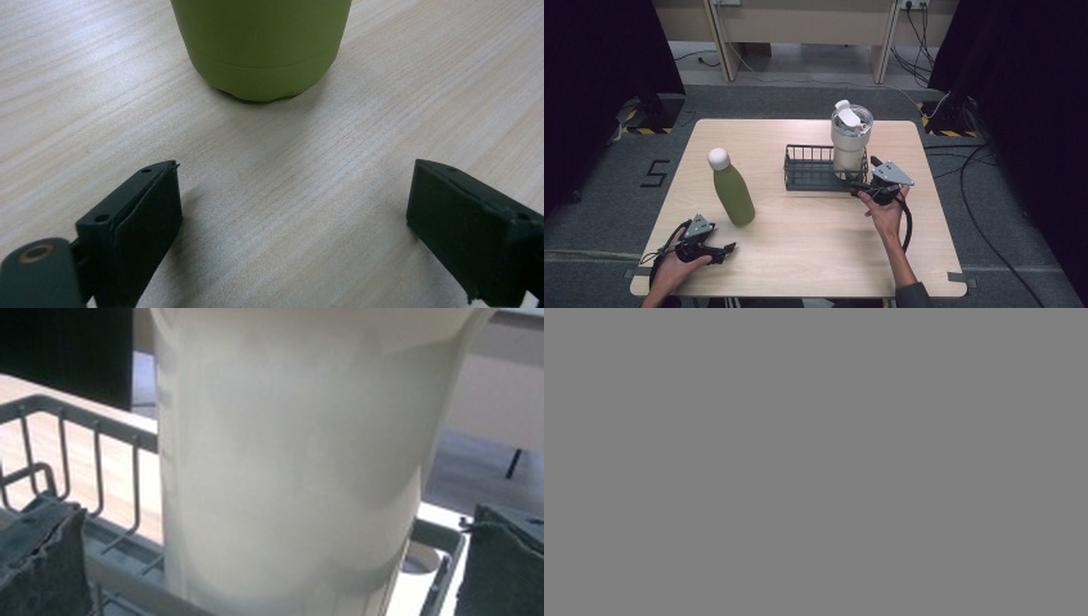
- range to the tumbler seen at (x=295, y=462): 4.4 inches
- range offset the spot at (x=531, y=403) behind the spot at (x=268, y=524): 52.2 inches
- camera range to the spot at (x=344, y=309): 3.7 inches
- the spot at (x=84, y=315)/the spot at (x=335, y=453) closer to camera: the spot at (x=335, y=453)
- lens-to-spot at (x=466, y=313) distance: 4.1 inches
- camera range to the spot at (x=309, y=365): 4.0 inches
